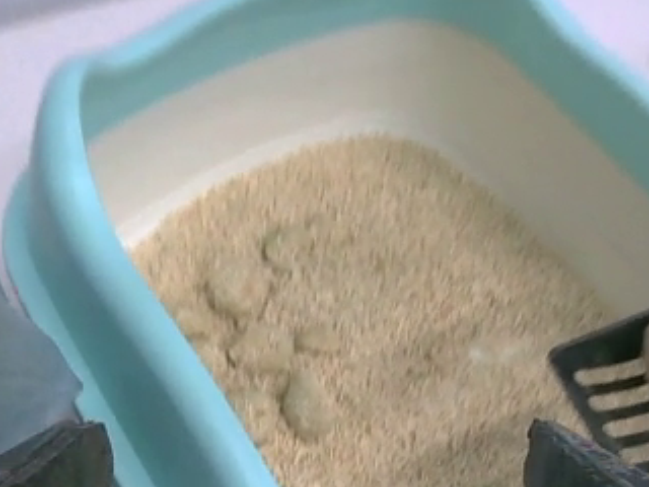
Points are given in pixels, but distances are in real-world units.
The direct distance between point column 627, row 333 and point column 562, row 256 works out to 0.21 meters.
Comparing point column 258, row 412 and point column 627, row 333, the smaller distance from the camera belongs to point column 627, row 333.
Between point column 313, row 382 and point column 532, row 157, the one more in the foreground is point column 313, row 382.
Seen from the camera, point column 459, row 59 lies at a depth of 0.50 meters.
The distance between the camera and point column 449, row 256 comes out to 0.50 meters.
Judging by eye, point column 562, row 256 is 0.52 meters from the camera.
The real-world distance between point column 313, row 382 and point column 449, row 256 is approximately 0.13 meters.
